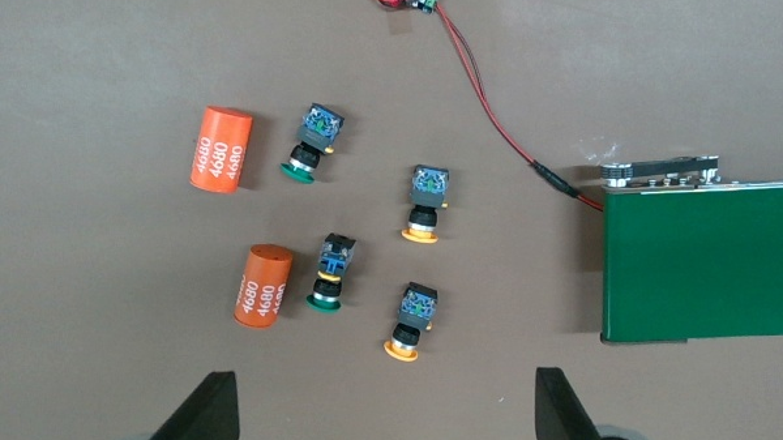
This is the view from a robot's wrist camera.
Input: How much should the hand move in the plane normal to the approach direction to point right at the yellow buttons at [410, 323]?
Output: Left 0.1 inches, down 4.4 inches.
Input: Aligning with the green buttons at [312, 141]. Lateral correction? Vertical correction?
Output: Left 3.9 inches, up 3.2 inches.
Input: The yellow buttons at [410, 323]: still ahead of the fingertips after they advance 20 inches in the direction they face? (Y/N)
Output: N.
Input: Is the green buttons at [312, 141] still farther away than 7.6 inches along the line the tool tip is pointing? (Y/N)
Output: Y.
